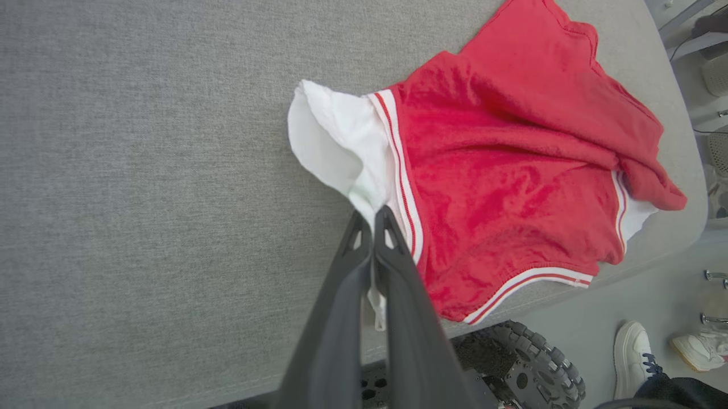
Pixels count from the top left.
How much distance separates the camera from the surface at <384, 57> (centimeters)? Answer: 20.4 cm
depth of the surface at <491, 39>
I need it in centimeters. Answer: 24.2 cm
How far are the surface at <227, 310> and the surface at <153, 280> from each other (centimeters)? Answer: 4.2 cm
how far between the surface at <384, 57> and the surface at <441, 253>
I need it in centimeters. Answer: 14.9 cm
Based on this photo, what's the distance between the surface at <118, 124> and the surface at <491, 39> (centimeters)? Answer: 28.2 cm
How far away does the surface at <218, 43> sit from the point where this was shot (centimeters)? Answer: 16.6 cm
